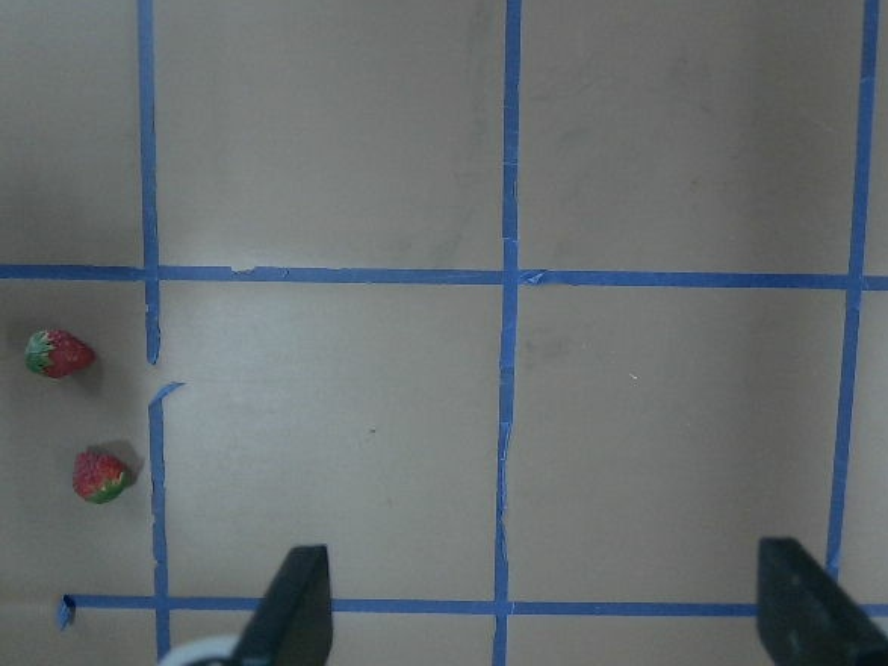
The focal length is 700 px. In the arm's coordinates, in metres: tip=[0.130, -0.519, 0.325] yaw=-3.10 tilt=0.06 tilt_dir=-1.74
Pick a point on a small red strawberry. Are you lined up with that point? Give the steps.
Small red strawberry: pixel (55, 354)
Going straight down, the gripper lands at: (503, 367)
Error right in the picture ≈ -0.291 m
Error up in the picture ≈ 0.019 m
Picture right, in the arm's axes = (cos(yaw), sin(yaw)) = (cos(-3.10), sin(-3.10)) = (-0.999, -0.042)
Picture up, in the arm's axes = (-sin(yaw), cos(yaw)) = (0.042, -0.999)
Move = error right · picture right + error up · picture up = -0.291 · (-0.999, -0.042) + 0.019 · (0.042, -0.999) = (0.292, -0.007) m
Goal = tip + move = (0.130, -0.519) + (0.292, -0.007) = (0.422, -0.526) m
Distance to move = √(0.292² + (-0.007)²) = 0.292 m
Lined up (within 0.02 m)? 0.292 ≥ 0.02, so no
